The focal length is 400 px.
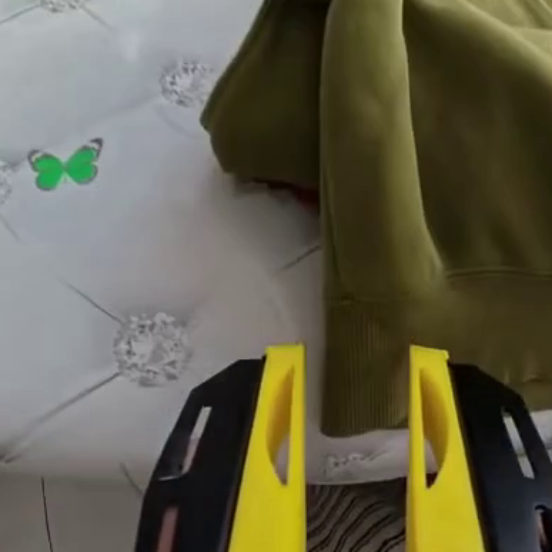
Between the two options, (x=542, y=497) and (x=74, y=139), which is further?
(x=74, y=139)

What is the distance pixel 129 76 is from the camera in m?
0.21

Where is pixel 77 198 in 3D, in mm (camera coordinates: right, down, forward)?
(-95, -39, 184)

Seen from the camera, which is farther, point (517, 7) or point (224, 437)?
point (517, 7)

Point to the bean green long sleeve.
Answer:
[507, 137]

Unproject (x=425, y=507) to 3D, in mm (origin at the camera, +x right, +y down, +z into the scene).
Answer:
(27, 43, 63)

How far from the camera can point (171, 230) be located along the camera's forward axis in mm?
190

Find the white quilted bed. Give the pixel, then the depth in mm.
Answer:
[36, 266], 173 mm

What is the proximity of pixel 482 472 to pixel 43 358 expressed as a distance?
0.584 feet

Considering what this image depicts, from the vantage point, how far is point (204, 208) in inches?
7.74

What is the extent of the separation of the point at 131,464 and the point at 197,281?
0.304 ft

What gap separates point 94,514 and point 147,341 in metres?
0.96

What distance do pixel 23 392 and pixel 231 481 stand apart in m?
0.14

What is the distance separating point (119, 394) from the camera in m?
0.17

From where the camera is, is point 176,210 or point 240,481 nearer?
point 240,481

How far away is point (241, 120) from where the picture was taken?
0.538 feet

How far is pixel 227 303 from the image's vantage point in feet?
0.61

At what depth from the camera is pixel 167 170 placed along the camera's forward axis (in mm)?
199

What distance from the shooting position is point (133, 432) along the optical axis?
0.566ft
